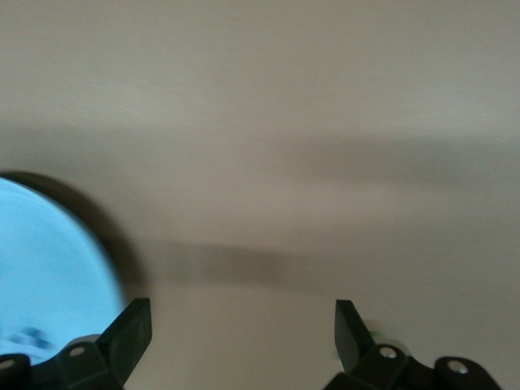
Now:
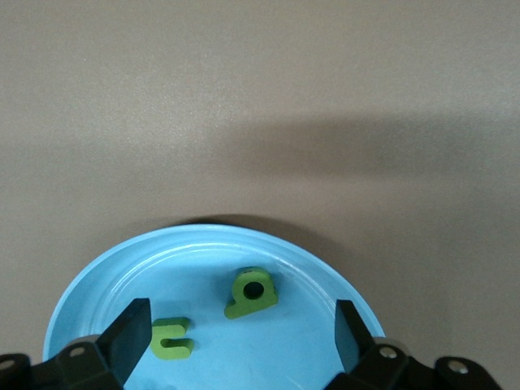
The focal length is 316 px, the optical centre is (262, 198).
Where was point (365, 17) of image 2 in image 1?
[107, 24]
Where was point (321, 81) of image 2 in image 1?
[78, 72]
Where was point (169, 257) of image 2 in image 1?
out of view
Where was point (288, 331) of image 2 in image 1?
[62, 268]
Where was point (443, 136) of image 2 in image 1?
[172, 122]
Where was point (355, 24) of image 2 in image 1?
[101, 29]
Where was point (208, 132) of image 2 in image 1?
out of view
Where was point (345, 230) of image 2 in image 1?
[104, 191]
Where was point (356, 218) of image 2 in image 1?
[111, 182]
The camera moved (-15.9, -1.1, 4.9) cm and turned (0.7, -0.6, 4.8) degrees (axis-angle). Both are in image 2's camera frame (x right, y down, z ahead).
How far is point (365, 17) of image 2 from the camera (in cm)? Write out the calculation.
Match in image 1: (107, 24)
Lens distortion: small
Corrected for the turn = (107, 24) rotated by (-0.7, 0.6, -4.8) degrees = (98, 43)
Disparity in x = 98 - 365 = -267 px
Pixels from centre = 98 - 262 = -164 px
Depth = (focal length * move right - pixels from centre * move ahead) / disparity = (316 * (-15.9) - (-164) * 4.9) / (-267) = (-5024.4 - (-803.6)) / (-267) = -4220.8 / (-267) = 15.8 cm
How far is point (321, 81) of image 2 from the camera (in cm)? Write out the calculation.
Match in image 1: (78, 72)
Lens distortion: small
Corrected for the turn = (78, 72) rotated by (-0.7, 0.6, -4.8) degrees = (74, 93)
Disparity in x = 74 - 321 = -247 px
Pixels from centre = 74 - 262 = -188 px
Depth = (focal length * move right - pixels from centre * move ahead) / disparity = (316 * (-15.9) - (-188) * 4.9) / (-247) = (-5024.4 - (-921.2)) / (-247) = -4103.2 / (-247) = 16.6 cm
